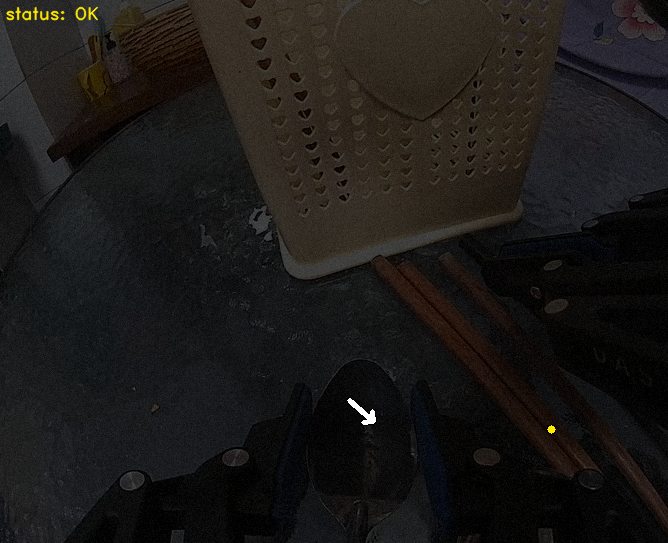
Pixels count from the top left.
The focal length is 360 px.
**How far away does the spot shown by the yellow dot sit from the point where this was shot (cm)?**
10.1 cm

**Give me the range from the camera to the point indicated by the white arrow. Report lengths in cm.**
10.6 cm

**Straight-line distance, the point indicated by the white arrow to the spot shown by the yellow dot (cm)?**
6.7 cm

